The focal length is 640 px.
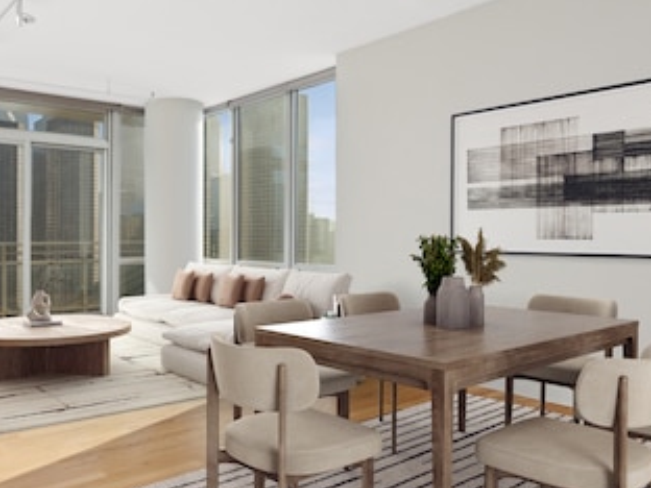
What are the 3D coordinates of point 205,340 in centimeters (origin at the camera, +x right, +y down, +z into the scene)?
(-92, 73, 478)

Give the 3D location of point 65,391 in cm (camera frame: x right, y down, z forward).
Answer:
(-188, 106, 447)

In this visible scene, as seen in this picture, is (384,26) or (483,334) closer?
(483,334)

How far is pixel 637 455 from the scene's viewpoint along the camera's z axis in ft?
7.00

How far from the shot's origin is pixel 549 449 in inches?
84.4

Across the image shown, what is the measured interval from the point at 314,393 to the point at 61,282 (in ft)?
21.8

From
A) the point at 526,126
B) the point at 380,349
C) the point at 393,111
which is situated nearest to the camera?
the point at 380,349

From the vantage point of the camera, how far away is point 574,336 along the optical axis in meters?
2.65

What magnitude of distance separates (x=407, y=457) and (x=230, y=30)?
12.1 feet

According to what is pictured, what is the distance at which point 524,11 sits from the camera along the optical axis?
463 cm

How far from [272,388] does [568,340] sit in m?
1.27

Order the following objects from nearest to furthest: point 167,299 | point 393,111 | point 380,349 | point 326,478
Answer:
1. point 380,349
2. point 326,478
3. point 393,111
4. point 167,299

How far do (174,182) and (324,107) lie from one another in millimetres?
2298

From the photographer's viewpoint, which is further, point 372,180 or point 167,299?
point 167,299

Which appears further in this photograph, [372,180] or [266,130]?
[266,130]

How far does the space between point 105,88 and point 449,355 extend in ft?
20.6

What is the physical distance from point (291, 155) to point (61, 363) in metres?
3.40

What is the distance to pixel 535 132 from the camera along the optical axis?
4.57 metres

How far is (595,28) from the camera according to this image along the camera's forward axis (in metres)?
4.29

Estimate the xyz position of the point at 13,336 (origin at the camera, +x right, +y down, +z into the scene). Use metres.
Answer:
(-2.26, 0.67, 4.46)

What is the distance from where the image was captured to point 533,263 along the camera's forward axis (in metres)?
4.64

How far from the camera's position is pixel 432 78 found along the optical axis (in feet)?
17.1

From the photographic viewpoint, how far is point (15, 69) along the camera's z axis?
21.0ft
